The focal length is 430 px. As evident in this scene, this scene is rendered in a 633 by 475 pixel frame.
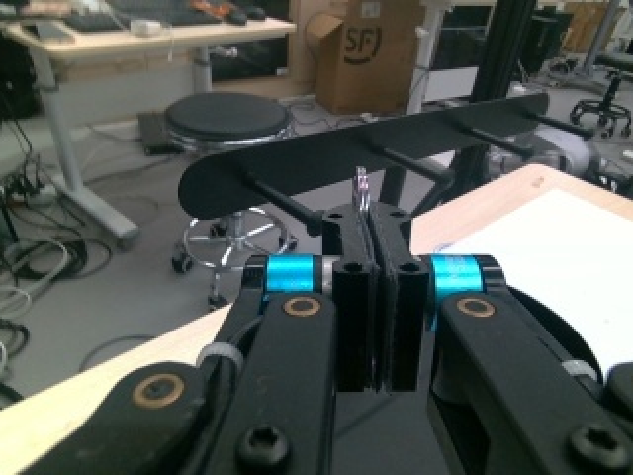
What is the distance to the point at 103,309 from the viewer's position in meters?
1.20

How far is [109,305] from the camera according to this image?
121.6cm

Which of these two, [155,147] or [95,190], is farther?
[155,147]

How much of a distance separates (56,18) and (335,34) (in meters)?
1.54

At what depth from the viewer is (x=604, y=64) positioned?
265.1 cm

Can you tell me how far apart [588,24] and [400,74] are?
258.8 centimetres

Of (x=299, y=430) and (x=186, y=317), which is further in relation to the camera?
(x=186, y=317)

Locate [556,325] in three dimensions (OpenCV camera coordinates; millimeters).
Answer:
(189, 69, 332)

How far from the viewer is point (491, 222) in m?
0.51

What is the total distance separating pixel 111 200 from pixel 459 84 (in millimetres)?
1792

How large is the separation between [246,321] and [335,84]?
2598 millimetres

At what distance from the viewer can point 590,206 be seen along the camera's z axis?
55.8 centimetres

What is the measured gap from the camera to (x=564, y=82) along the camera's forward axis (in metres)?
3.70

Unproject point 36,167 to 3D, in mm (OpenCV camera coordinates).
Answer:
(-1084, -272, 1674)

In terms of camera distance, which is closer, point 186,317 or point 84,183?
point 186,317

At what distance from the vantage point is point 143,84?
154.4 cm

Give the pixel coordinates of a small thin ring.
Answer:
(361, 189)

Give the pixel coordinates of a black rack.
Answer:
(370,161)

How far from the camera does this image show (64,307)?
1.20 meters
